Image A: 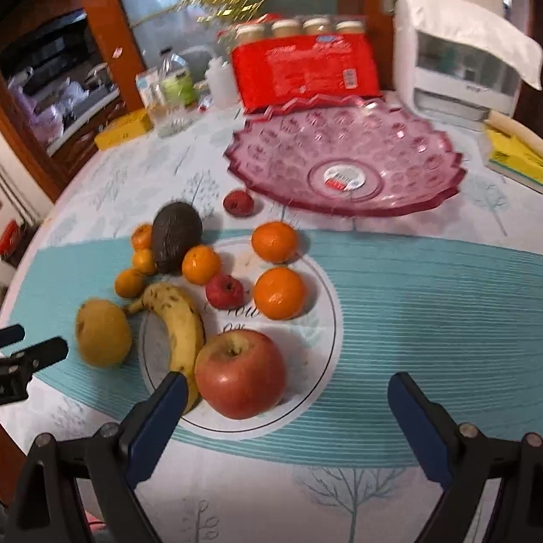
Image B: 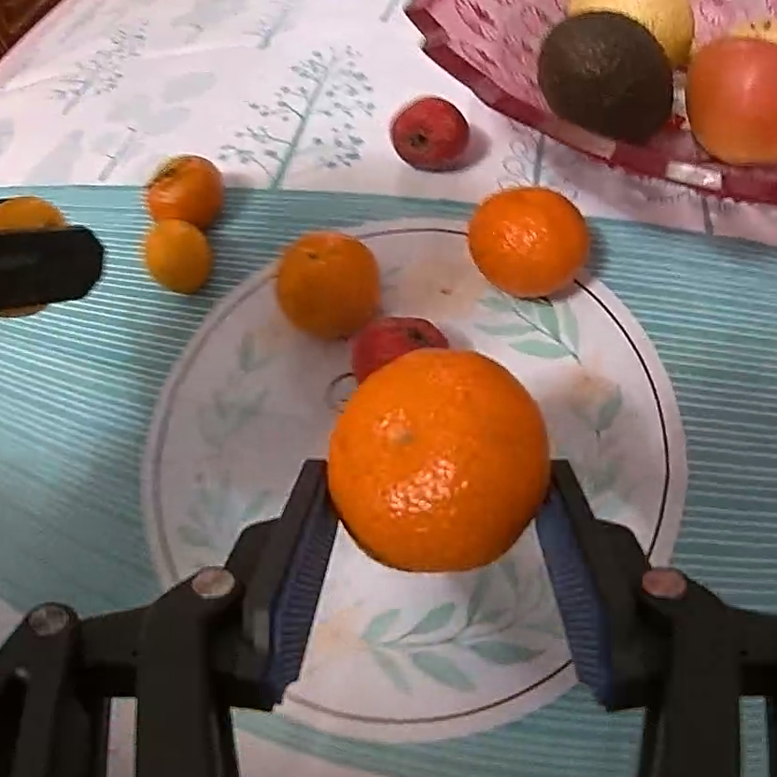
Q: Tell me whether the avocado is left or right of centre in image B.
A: right
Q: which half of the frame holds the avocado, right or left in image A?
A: left
